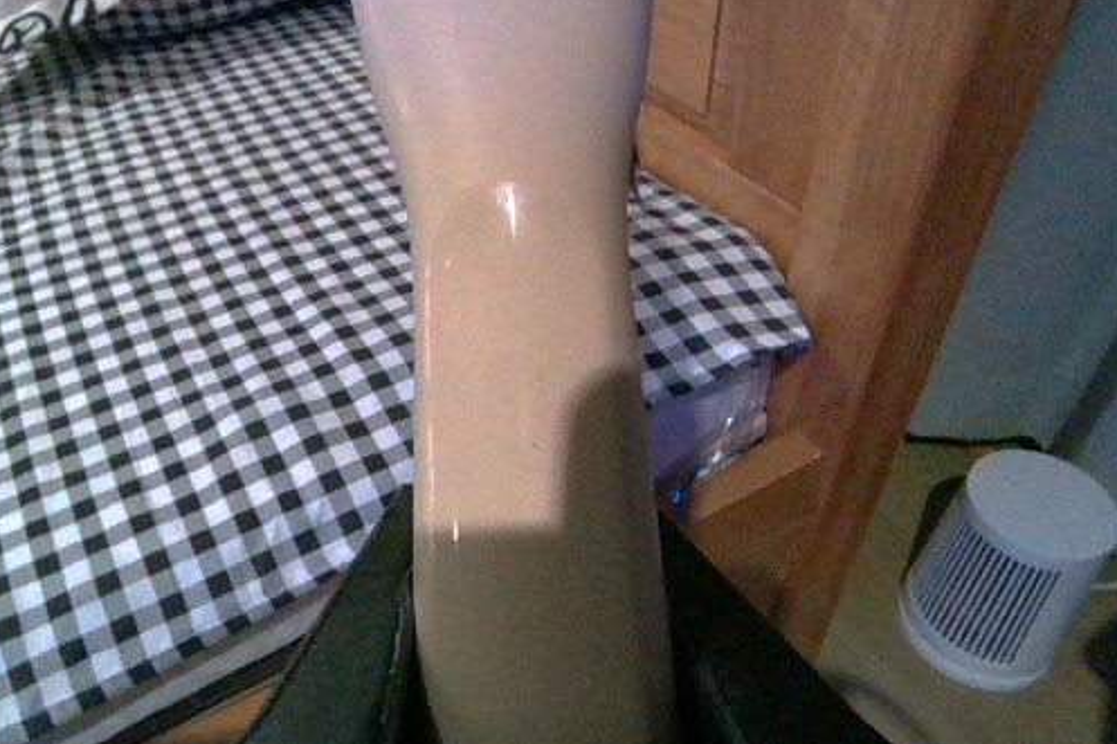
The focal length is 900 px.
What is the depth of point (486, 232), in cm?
8.9
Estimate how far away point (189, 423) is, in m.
0.427
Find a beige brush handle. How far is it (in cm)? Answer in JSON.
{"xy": [511, 176], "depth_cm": 9.1}
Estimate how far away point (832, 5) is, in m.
0.405
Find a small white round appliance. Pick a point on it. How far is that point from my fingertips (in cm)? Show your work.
Where the fingertips would meet: pixel (512, 520), depth ≈ 10.0 cm
Small white round appliance: pixel (1010, 569), depth ≈ 75.4 cm
Forward = object depth − fingertip depth = 75.4 − 10.0 = 65.4 cm
Right of the fingertips ≈ 47.5 cm
Down from the fingertips ≈ 19.0 cm
Total distance = √(forward² + right² + down²) = √(65.4² + 47.5² + 19.0²) = 83.0 cm
